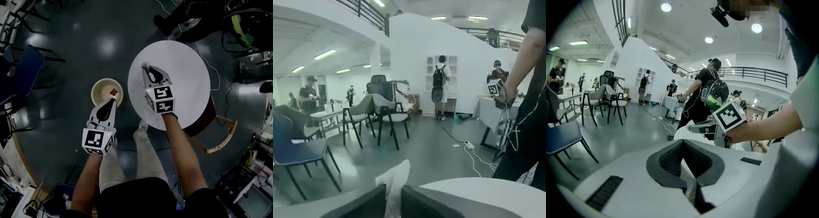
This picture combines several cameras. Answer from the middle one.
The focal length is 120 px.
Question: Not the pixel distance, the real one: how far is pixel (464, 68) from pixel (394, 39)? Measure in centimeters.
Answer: 276.7 centimeters.

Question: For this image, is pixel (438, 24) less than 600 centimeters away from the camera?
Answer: Yes.

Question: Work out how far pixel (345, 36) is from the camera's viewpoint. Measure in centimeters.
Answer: 312.5 centimeters.

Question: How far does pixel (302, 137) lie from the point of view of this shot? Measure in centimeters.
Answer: 94.7 centimeters.

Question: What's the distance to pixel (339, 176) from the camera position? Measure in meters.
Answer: 0.996 meters.

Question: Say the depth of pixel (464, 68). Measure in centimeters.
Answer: 372.2 centimeters.

